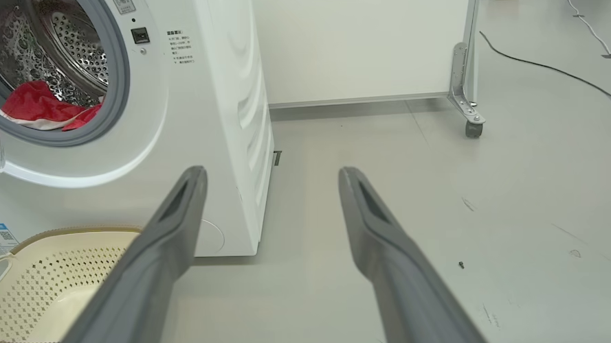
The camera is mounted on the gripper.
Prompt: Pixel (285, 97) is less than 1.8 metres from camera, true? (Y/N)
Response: Y.

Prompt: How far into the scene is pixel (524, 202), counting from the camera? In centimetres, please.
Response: 74.9 centimetres.

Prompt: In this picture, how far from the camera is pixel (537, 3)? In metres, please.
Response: 1.950 metres.

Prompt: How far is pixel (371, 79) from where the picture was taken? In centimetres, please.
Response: 100.7 centimetres.

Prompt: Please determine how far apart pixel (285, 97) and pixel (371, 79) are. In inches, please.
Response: 10.2 inches.

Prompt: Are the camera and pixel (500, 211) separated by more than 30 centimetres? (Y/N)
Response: Y.

